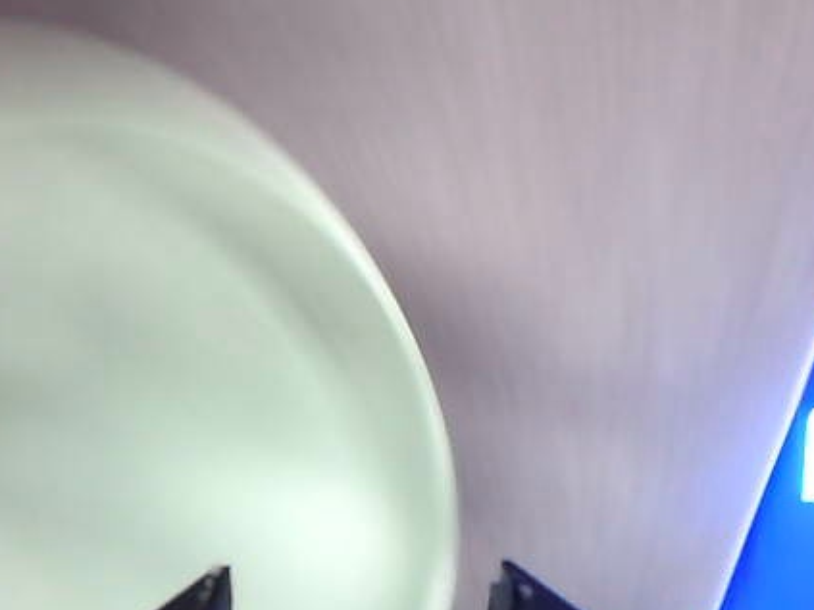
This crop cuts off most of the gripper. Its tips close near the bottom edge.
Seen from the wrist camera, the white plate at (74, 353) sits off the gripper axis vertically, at 0.010 metres up.
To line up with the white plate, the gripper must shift left.
